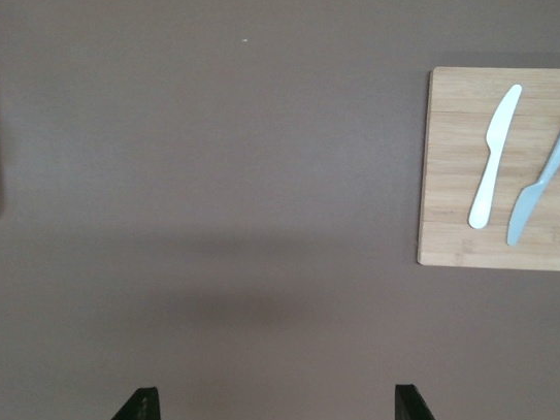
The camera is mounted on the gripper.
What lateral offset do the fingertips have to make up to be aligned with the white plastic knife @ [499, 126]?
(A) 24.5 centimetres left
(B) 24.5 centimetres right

B

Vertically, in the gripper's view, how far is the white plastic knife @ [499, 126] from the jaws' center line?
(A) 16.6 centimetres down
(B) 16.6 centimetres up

B

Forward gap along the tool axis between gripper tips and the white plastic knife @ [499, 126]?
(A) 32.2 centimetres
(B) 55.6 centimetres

A

